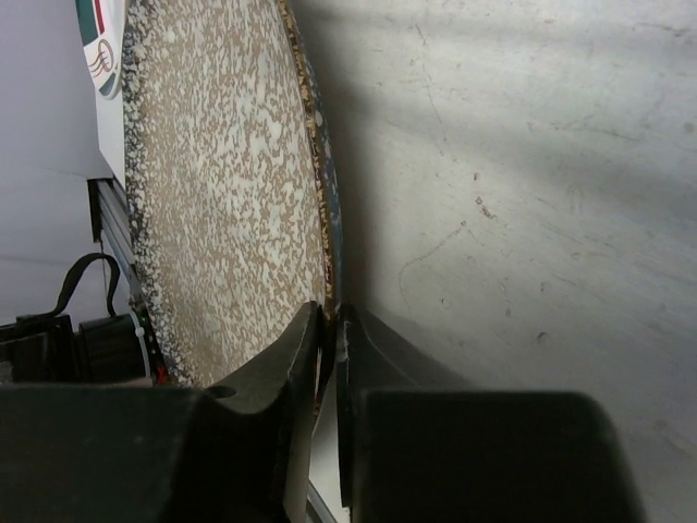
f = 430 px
Looking at this photo, is the spot at pixel x=645, y=415 or the plate located at x=218, y=174 farther from where the picture was taken?
The plate located at x=218, y=174 is the farther one.

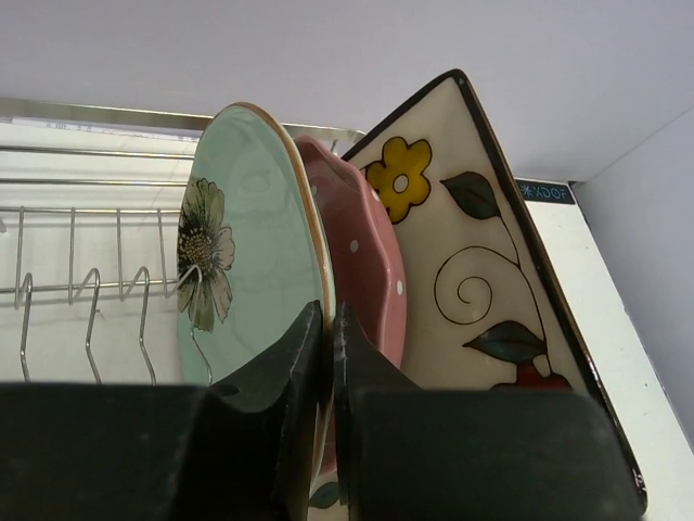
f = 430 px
Looking at this photo, is the spot at pixel x=529, y=151 or the mint green plate located at x=244, y=240 farther from where the picture was taken?
The spot at pixel x=529, y=151 is the farther one.

